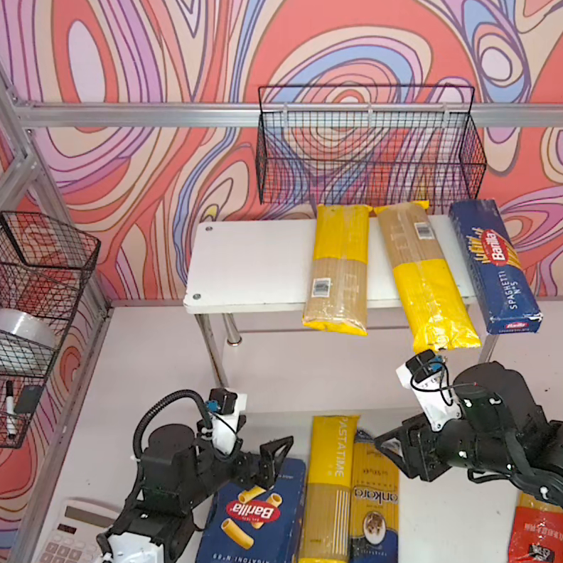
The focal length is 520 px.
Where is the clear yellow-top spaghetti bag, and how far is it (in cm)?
(338, 302), 72.4 cm
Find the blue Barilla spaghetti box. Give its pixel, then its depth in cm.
(510, 307), 69.0 cm
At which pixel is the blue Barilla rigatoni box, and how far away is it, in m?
(249, 538), 0.812 m
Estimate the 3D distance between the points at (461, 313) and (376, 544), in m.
0.41
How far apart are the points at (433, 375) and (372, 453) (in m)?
0.38
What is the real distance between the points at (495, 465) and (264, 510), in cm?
41.5
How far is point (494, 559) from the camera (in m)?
0.86
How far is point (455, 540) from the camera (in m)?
0.88
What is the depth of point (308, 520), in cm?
87.5
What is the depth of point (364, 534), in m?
0.86
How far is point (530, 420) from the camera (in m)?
0.53
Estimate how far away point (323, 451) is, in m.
0.97
